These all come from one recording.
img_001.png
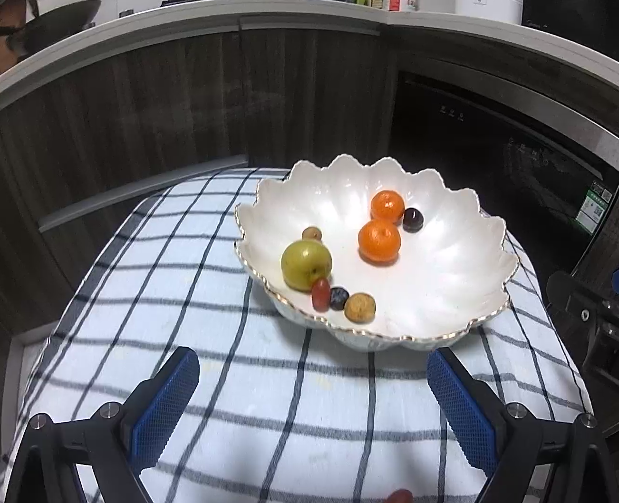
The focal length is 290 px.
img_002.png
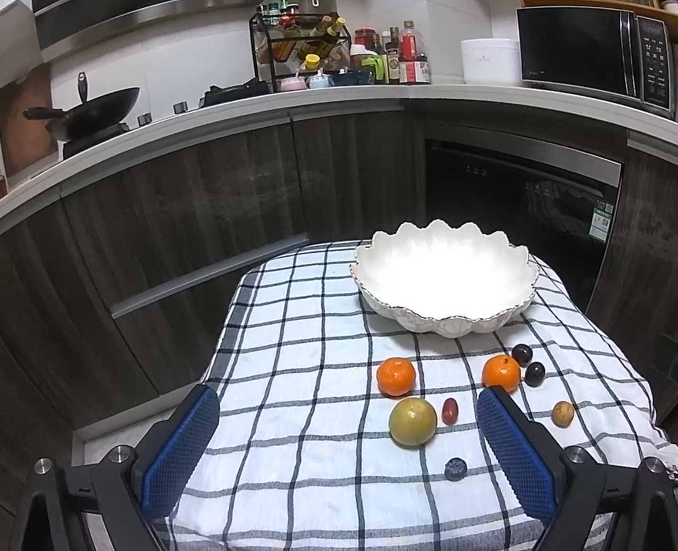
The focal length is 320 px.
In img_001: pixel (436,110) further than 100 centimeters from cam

No

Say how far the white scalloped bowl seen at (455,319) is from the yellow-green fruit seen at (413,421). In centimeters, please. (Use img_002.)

12.9

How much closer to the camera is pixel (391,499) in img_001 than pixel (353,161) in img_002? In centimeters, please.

72.6

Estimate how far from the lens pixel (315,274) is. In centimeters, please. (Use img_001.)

26.3

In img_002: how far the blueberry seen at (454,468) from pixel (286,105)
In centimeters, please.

76.6

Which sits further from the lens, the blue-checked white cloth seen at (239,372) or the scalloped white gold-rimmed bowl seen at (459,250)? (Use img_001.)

scalloped white gold-rimmed bowl

